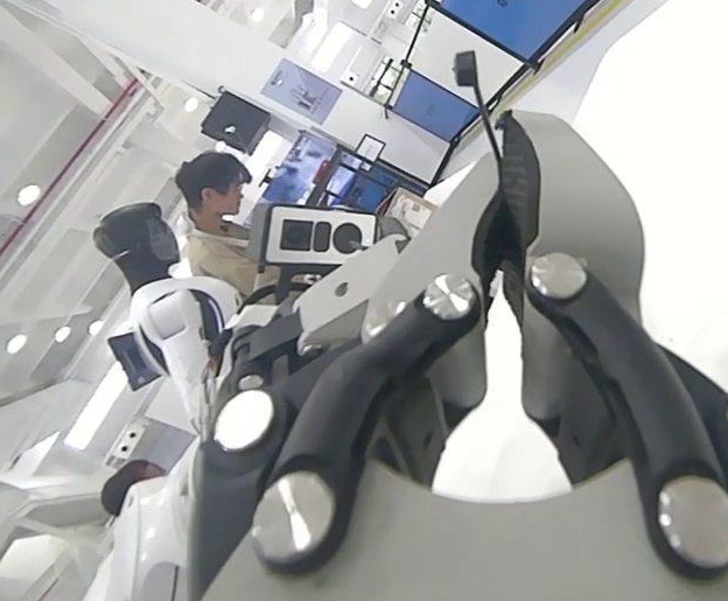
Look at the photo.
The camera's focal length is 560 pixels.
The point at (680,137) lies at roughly 34.6 cm from the camera.
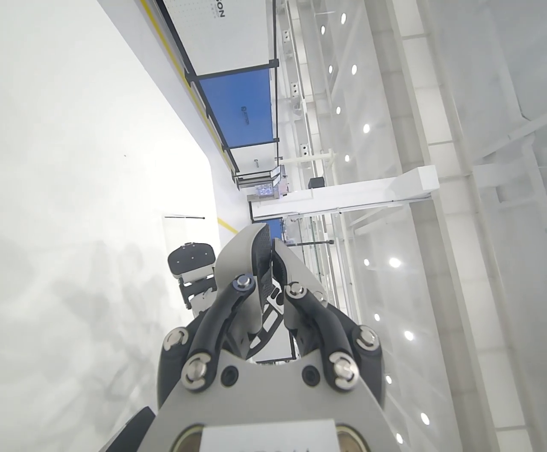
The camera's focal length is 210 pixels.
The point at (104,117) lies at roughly 26.4 cm from the camera.
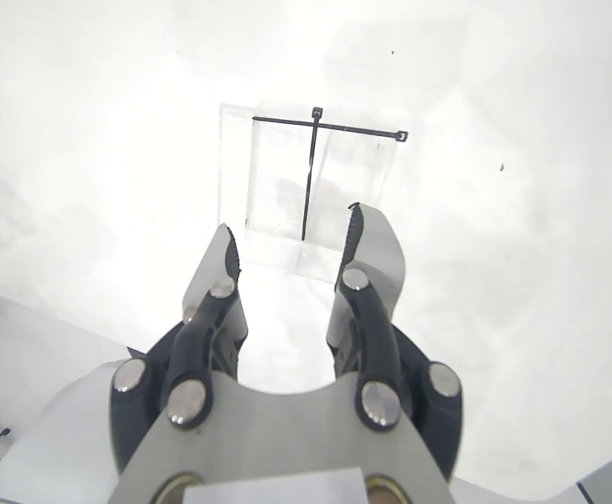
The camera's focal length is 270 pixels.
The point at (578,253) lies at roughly 16.8 cm from the camera.
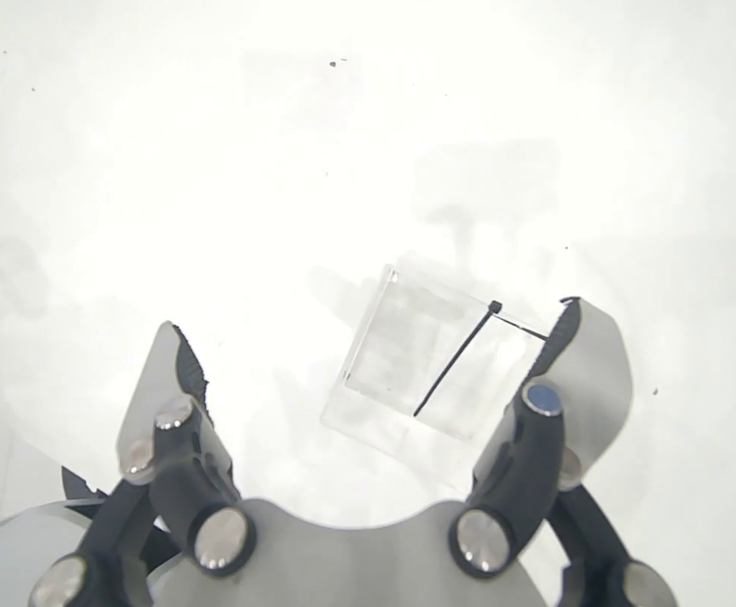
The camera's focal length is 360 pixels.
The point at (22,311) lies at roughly 25.4 cm from the camera.
